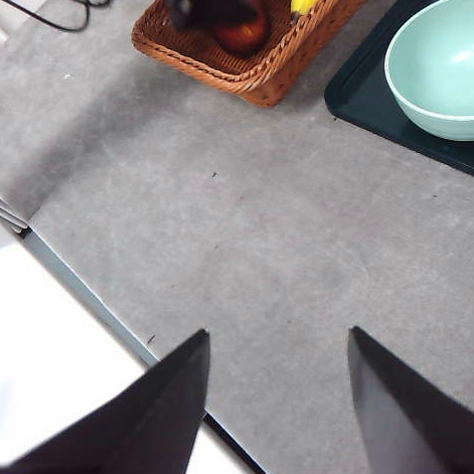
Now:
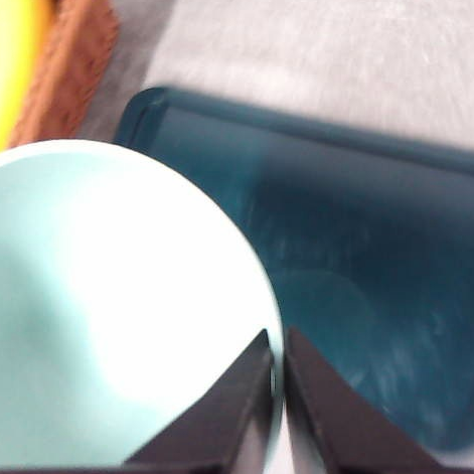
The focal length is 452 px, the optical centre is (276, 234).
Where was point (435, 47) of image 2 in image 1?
out of view
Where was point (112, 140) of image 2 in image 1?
[383, 17]
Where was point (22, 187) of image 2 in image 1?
out of view
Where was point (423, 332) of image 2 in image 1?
out of view
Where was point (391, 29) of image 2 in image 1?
out of view
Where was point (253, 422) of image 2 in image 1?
on the gripper
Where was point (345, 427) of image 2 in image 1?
on the gripper
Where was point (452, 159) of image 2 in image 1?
out of view
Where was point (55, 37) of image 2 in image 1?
out of view
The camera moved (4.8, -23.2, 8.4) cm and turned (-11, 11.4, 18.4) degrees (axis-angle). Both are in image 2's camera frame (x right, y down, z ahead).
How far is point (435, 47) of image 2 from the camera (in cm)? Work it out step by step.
In image 1: out of view, so can't triangulate
Estimated depth ~ 26.5 cm
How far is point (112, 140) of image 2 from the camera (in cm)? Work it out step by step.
In image 1: (383, 17)
Lens distortion: small
With the camera's turn undone = (383, 17) rotated by (11, -11.4, -18.4) degrees = (203, -109)
Disparity in y = -109 - 140 = -249 px
Pixels from centre = -109 - 234 = -343 px
Depth = (focal length * move down - pixels from centre * move ahead) / disparity = (452 * (-23.2) - (-343) * 8.4) / (-249) = (-10486.4 - (-2881.2)) / (-249) = -7605.2 / (-249) = 30.5 cm
